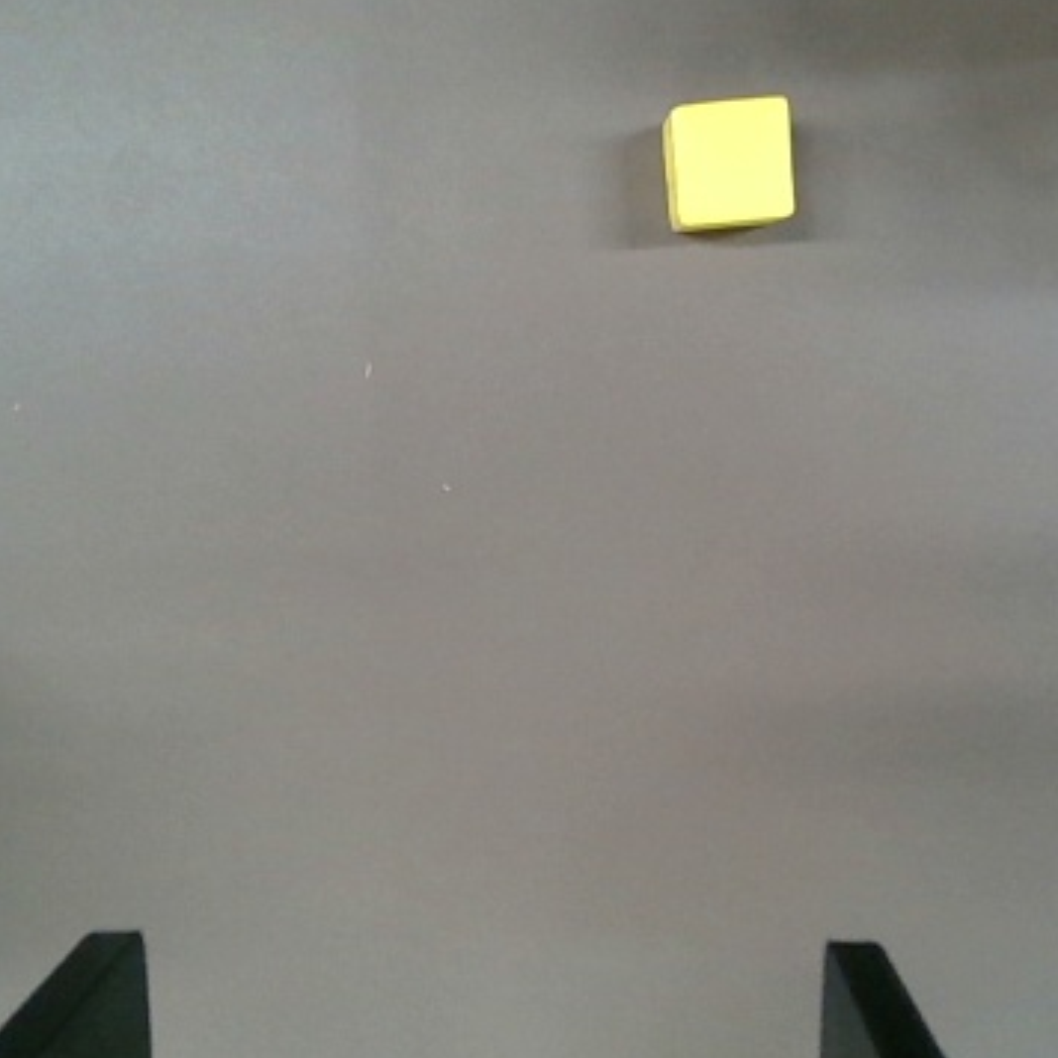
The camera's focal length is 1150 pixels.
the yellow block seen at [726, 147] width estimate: 2.1 inches
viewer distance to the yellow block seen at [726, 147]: 18.9 inches
